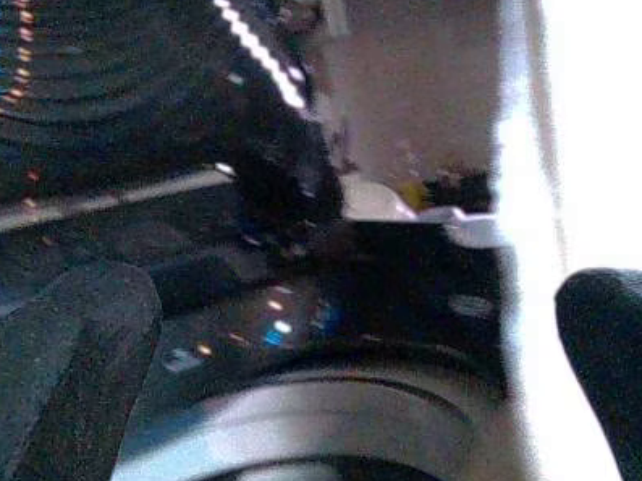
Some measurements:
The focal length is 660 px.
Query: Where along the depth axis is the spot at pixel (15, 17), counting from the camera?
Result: 455 millimeters.
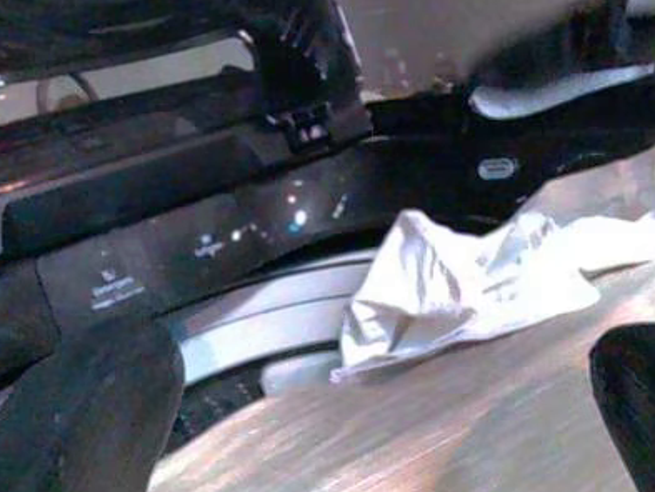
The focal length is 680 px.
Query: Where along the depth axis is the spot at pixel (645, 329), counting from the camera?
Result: 96 millimeters.
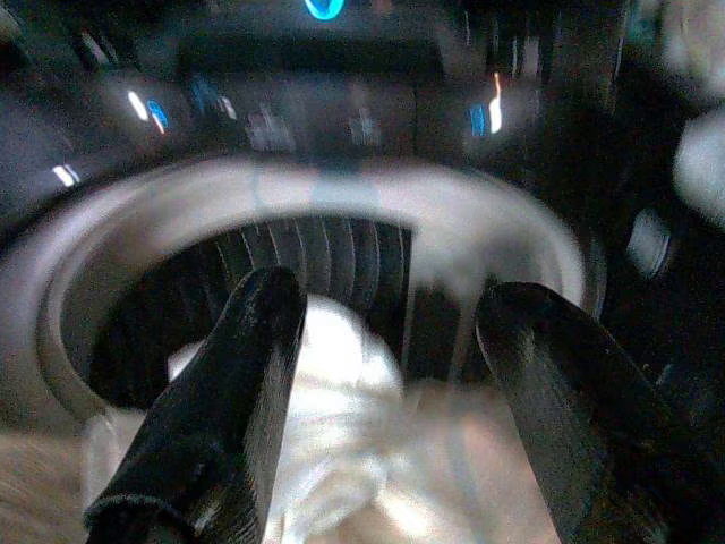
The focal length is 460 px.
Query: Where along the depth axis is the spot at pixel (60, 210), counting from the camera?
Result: 394 millimeters.
